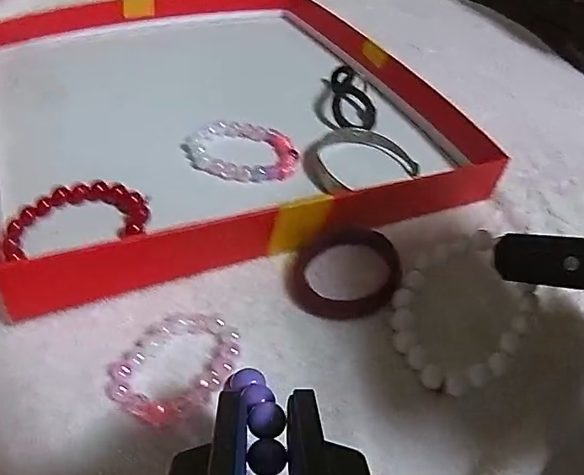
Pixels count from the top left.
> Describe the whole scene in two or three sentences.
A shallow tray with red sides, yellow patches and a pale inside sits on a white, cloth-like surface, holding several bracelets and a couple of small black loops. More bracelets lie on the surface in front of it, including a pink beaded one, a white beaded one and a dark reddish-brown ring. At the bottom, dark gripper fingers are around some purple beads.
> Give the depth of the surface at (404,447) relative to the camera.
17.2 cm
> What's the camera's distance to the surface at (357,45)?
36.8 cm
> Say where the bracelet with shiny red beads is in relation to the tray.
The bracelet with shiny red beads is in the tray.
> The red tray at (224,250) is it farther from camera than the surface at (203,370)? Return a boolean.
True
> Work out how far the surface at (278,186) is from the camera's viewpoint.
25.8 cm
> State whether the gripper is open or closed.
Mostly closed, around purple beads.
